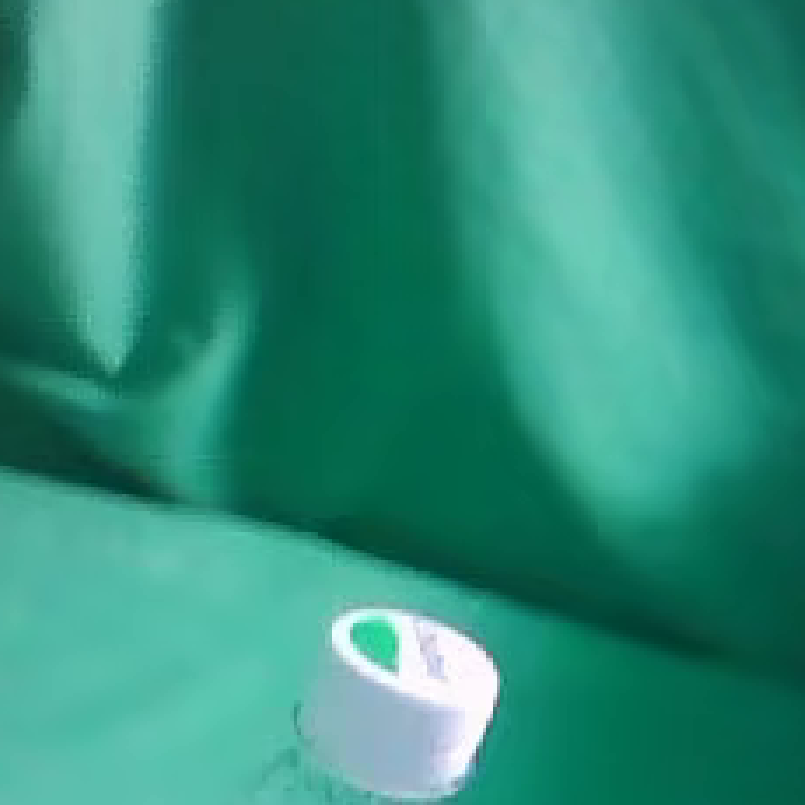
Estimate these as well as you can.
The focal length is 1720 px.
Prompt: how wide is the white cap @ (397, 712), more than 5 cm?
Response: no

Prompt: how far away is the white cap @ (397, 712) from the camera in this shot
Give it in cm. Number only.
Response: 27.6

